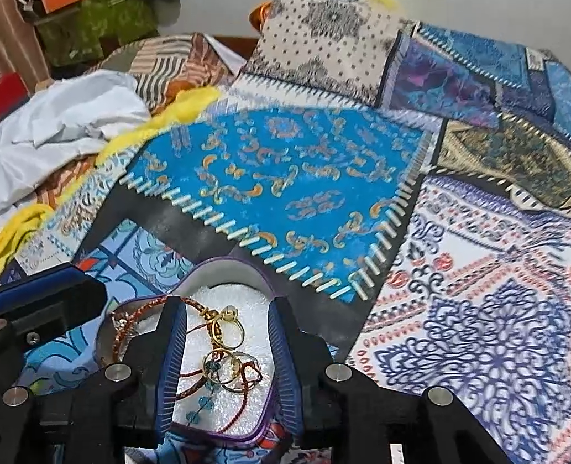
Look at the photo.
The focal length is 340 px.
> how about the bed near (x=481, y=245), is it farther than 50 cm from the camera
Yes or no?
No.
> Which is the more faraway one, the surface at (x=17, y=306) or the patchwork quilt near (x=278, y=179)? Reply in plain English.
Between the surface at (x=17, y=306) and the patchwork quilt near (x=278, y=179), the one lying at greater depth is the patchwork quilt near (x=278, y=179).
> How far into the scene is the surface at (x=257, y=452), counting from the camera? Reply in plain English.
The surface at (x=257, y=452) appears at a camera distance of 14.8 cm.
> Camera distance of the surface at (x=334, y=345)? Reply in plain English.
The range from the camera to the surface at (x=334, y=345) is 19.1 cm.
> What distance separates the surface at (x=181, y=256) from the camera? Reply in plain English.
Along the camera's viewing axis, the surface at (x=181, y=256) is 22.2 cm out.
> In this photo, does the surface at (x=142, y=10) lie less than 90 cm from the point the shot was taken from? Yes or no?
No.
